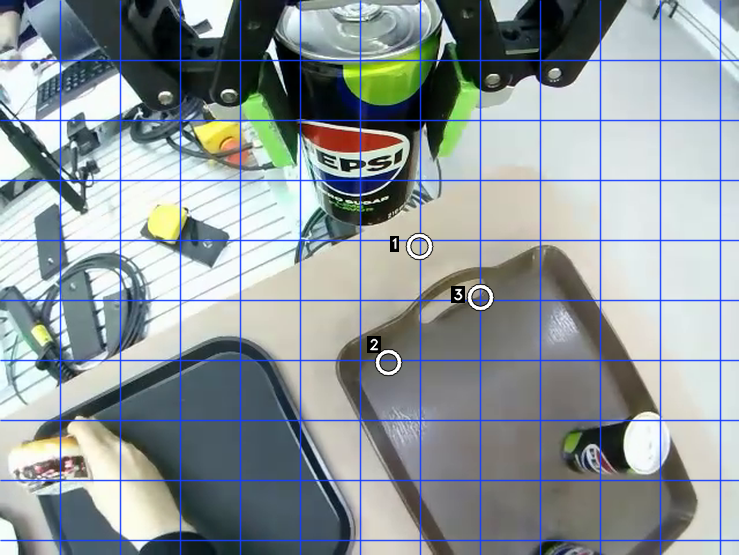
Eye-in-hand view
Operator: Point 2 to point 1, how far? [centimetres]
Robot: roughly 13.6 centimeters
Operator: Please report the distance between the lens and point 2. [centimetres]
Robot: 41.0 centimeters from the camera.
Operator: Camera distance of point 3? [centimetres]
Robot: That's 44.0 centimeters.
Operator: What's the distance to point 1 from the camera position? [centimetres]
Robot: Point 1 sits about 46.7 centimeters away.
